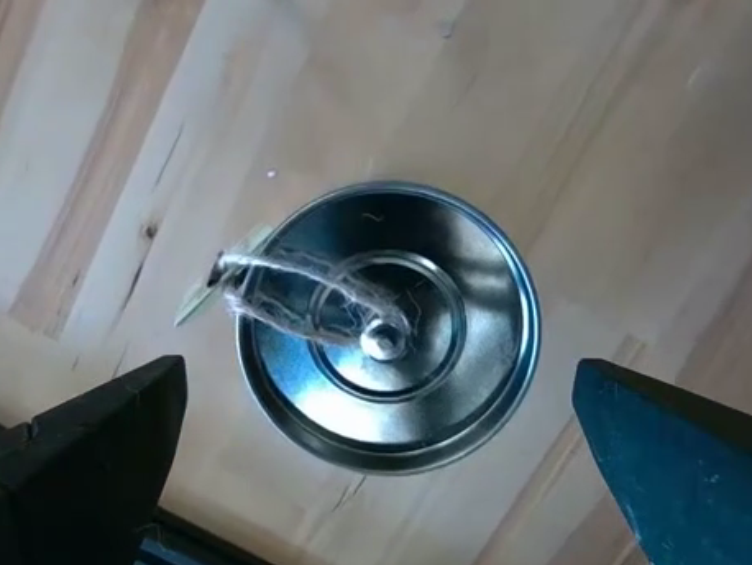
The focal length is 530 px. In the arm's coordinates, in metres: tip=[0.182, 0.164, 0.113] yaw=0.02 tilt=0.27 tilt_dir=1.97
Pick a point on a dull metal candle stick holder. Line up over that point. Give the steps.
Dull metal candle stick holder: at (383, 344)
Going straight down, the gripper lands at: (387, 368)
Error right in the picture ≈ -0.001 m
Error up in the picture ≈ 0.006 m
Picture right, in the arm's axes = (cos(yaw), sin(yaw)) = (cos(0.02), sin(0.02)) = (1.000, 0.020)
Picture up, in the arm's axes = (-sin(yaw), cos(yaw)) = (-0.020, 1.000)
Move = error right × picture right + error up × picture up = -0.001 × (1.000, 0.020) + 0.006 × (-0.020, 1.000) = (-0.001, 0.006) m
New position = tip + move = (0.182, 0.164) + (-0.001, 0.006) = (0.181, 0.170) m
Length of the move = √((-0.001)² + 0.006²) = 0.006 m
Lined up to begin with (within 0.02 m)? 0.006 < 0.02, so yes
